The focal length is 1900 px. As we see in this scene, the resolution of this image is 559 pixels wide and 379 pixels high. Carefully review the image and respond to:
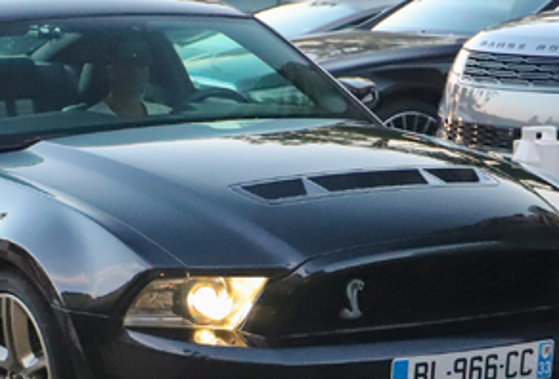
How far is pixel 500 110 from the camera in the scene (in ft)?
28.8

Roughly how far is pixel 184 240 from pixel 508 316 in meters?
0.91

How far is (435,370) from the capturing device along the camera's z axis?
4951 millimetres

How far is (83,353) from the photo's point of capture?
498 cm

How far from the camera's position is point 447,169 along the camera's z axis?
560 centimetres

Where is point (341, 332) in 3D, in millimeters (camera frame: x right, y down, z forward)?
(161, 369, 4916)

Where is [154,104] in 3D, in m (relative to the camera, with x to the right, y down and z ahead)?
(-0.41, -0.28, 6.22)

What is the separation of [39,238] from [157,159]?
1.73 feet

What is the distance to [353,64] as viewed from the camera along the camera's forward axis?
11.1 m

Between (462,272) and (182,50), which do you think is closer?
(462,272)

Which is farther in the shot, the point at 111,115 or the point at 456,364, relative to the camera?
the point at 111,115

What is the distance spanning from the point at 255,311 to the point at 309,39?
7.30m

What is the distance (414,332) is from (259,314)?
424 millimetres

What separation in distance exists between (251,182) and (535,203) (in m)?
0.82

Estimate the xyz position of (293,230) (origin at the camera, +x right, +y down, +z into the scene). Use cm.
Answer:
(4, 11, 500)

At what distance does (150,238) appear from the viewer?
500 cm

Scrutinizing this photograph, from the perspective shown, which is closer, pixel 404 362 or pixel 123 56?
pixel 404 362

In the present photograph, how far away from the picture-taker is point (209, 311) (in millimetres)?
4902

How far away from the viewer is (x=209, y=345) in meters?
4.85

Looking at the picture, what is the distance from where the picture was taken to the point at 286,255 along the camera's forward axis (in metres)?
4.92

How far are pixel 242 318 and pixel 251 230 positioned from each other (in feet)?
0.84
